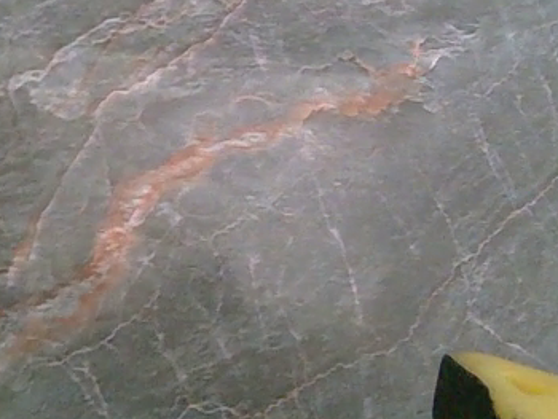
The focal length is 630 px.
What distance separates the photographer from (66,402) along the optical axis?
11.0 centimetres

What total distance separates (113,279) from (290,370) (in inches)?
1.66

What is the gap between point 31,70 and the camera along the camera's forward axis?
10.3cm

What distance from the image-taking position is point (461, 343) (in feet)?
0.502

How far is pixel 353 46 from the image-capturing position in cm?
13.4

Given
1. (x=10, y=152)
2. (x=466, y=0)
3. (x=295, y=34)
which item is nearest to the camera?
(x=10, y=152)

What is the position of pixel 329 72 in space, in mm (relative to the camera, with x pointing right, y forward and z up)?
(10, 131, 29)

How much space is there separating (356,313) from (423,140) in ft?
0.134

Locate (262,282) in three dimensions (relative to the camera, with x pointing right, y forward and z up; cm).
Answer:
(-0.4, 12.7, -1.4)

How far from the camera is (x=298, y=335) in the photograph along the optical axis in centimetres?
13.2

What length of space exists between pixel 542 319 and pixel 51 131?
4.96 inches

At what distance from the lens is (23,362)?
0.106 metres

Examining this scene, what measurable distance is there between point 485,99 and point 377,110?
0.102ft

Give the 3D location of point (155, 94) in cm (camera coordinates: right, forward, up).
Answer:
(-2.3, 11.4, 2.1)

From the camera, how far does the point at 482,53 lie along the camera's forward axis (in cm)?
15.1

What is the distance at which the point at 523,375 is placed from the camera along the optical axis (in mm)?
90

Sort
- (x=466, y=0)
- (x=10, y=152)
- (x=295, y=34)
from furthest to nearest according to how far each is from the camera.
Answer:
1. (x=466, y=0)
2. (x=295, y=34)
3. (x=10, y=152)

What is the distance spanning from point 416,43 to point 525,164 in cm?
4.2

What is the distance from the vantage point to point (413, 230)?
0.144 meters

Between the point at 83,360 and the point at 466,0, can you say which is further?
the point at 466,0

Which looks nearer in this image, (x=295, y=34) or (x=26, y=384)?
(x=26, y=384)

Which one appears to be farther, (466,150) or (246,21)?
(466,150)

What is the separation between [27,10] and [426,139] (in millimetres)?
89
